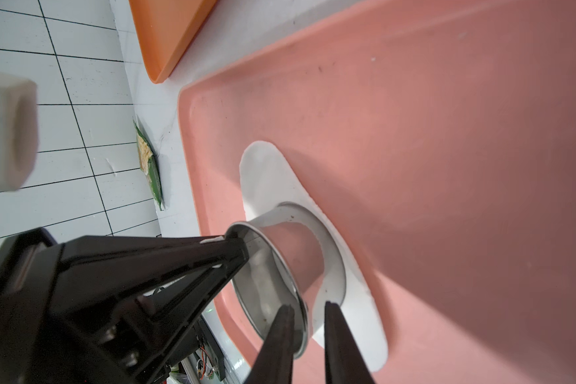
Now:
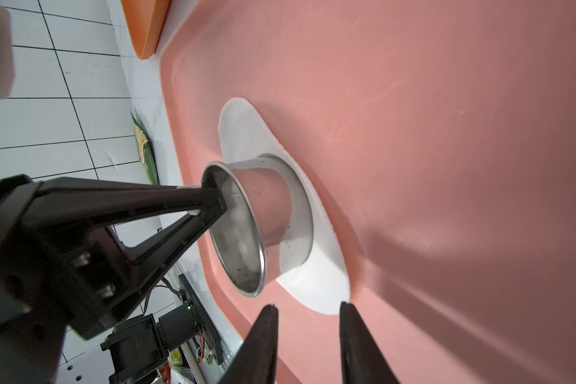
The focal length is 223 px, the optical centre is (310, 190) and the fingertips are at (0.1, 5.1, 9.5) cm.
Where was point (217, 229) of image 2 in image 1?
[238, 277]
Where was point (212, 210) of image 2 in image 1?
[235, 261]
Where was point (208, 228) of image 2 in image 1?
[230, 279]
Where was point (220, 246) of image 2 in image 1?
[241, 292]
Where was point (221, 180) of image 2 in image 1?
[243, 233]
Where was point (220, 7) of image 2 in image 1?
[256, 72]
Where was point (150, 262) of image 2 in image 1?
[172, 318]
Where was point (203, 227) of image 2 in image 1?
[225, 279]
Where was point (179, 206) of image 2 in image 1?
[203, 263]
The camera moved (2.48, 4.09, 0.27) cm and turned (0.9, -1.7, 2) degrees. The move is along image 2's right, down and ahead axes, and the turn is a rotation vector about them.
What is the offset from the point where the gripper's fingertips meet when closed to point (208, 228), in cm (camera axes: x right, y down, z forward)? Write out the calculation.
Same point in image 1: (230, 279)
Lens distortion: small
With the camera's turn undone = (230, 279) rotated by (-0.9, 1.7, -2) degrees = (240, 285)
Parallax in y = 285 - 228 = 57 px
Pixels from centre = 285 - 190 = 95 px
Depth = (focal length × move down - pixels from centre × move ahead) / parallax = (223 × 4.09 - 95 × 0.27) / 57 = (912.07 - 25.65) / 57 = 886.42 / 57 = 15.6 cm
Right of the camera = (x - centre x) × depth / focal length = (208 - 310) × 15.6 / 223 = -7.1 cm
Down from the camera = (y - centre y) × depth / focal length = (228 - 190) × 15.6 / 223 = 2.7 cm
From the fingertips = (right, down, depth) - fingertips = (-7.1, 2.7, 15.6) - (0.1, 5.1, 9.5) = (-7.2, -2.4, 6.1) cm
Between the fingers? no
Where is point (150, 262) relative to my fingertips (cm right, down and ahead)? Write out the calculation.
Same point in image 1: (172, 318)
Lens distortion: small
With the camera's turn undone = (172, 318) rotated by (-0.9, 1.7, -2) degrees = (184, 325)
Parallax in y = 325 - 262 = 63 px
Pixels from centre = 325 - 190 = 135 px
Depth = (focal length × move down - pixels from centre × move ahead) / parallax = (223 × 4.09 - 135 × 0.27) / 63 = (912.07 - 36.45) / 63 = 875.62 / 63 = 13.9 cm
Right of the camera ≈ -10.0 cm
Down from the camera ≈ 4.2 cm
From the fingertips = (right, down, depth) - fingertips = (-10.0, 4.2, 13.9) - (0.1, 5.1, 9.5) = (-10.1, -0.9, 4.4) cm
Between the fingers? no
